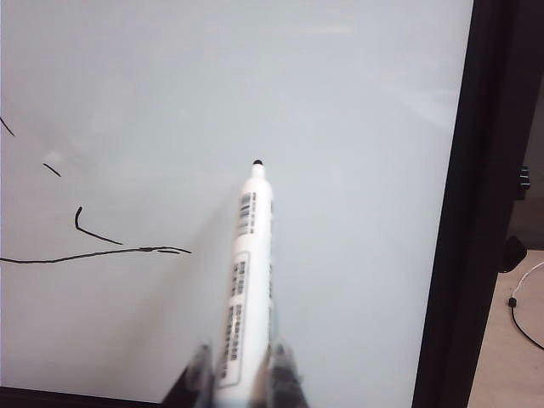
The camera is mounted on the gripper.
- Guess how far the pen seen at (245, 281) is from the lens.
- 110 mm
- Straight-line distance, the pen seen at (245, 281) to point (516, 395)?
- 1389 mm
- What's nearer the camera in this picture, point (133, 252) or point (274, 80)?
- Point (274, 80)
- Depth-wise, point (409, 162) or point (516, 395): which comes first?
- Point (409, 162)
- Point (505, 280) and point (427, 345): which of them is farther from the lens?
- Point (505, 280)
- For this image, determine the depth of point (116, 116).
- 262 mm
